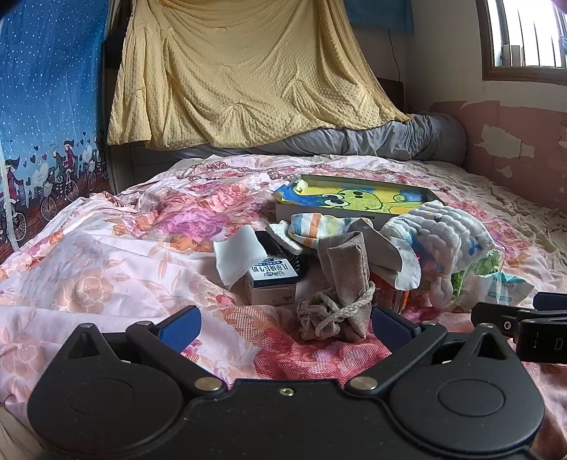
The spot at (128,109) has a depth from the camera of 997 millimetres.
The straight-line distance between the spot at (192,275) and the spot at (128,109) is 1192 millimetres.
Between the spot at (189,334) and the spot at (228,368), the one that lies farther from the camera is the spot at (228,368).
